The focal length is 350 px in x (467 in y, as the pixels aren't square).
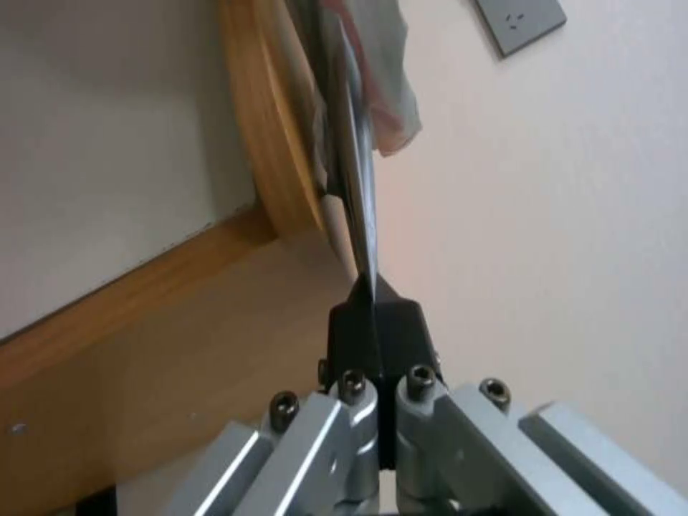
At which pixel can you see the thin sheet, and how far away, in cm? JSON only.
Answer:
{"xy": [355, 157], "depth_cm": 11.1}

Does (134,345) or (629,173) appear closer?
(134,345)

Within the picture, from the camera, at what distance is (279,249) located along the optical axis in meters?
0.112

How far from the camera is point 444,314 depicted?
41.1 centimetres

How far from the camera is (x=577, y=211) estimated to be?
1.322 feet

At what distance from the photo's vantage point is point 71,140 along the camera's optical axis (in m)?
0.133

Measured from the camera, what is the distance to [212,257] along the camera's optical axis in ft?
0.367

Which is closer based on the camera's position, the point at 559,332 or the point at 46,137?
the point at 46,137

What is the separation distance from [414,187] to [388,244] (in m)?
0.067

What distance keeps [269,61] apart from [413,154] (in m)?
0.387

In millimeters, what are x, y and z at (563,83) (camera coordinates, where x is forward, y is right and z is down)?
(438, 281, -168)

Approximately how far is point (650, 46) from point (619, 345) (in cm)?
28.2

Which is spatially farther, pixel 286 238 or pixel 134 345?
pixel 134 345

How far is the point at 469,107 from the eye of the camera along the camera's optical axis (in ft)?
1.505

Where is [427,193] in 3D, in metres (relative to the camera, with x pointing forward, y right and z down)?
(0.447, 0.109, -0.063)

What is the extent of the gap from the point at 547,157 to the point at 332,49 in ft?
1.342

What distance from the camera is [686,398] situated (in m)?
0.344

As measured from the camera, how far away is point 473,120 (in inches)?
17.87
